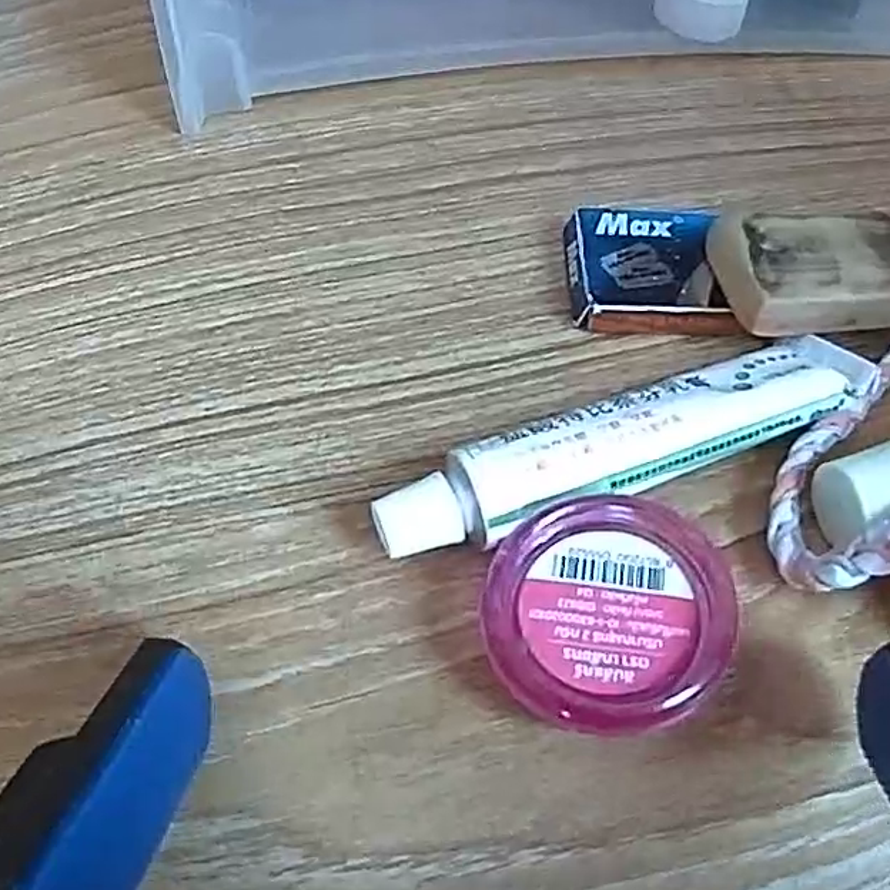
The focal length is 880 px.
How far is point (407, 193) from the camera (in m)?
0.182
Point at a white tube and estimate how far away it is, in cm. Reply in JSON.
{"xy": [648, 447], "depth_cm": 13.2}
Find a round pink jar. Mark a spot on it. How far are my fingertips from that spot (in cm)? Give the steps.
Where the fingertips would meet: at (531, 640), depth: about 13.1 cm
Round pink jar: at (608, 614), depth: about 11.7 cm
Forward = object depth - fingertip depth = 11.7 - 13.1 = -1.4 cm
Right of the fingertips: about 1.1 cm
Down from the fingertips: about -0.7 cm
Total distance = sqrt(forward^2 + right^2 + down^2) = sqrt((-1.4)^2 + 1.1^2 + (-0.7)^2) = 1.9 cm
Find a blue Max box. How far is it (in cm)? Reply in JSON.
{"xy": [629, 243], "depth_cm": 16.6}
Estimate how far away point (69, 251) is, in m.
0.168
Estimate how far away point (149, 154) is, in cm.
18.7
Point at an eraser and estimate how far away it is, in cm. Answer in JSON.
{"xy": [819, 268], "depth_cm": 15.1}
